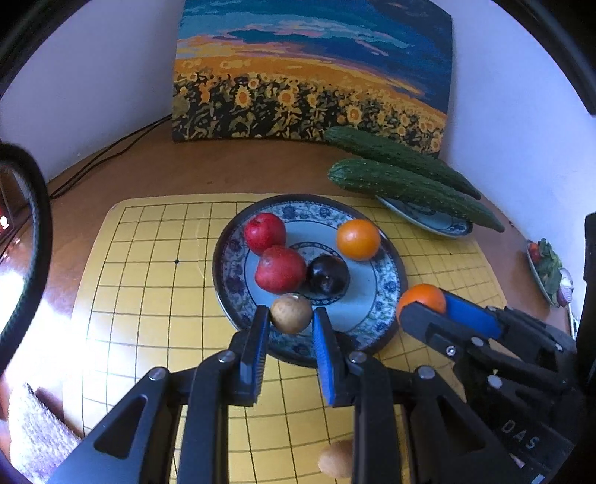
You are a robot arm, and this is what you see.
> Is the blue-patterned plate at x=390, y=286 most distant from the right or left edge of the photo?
Left.
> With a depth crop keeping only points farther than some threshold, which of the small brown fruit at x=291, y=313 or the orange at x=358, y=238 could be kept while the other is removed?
The orange.
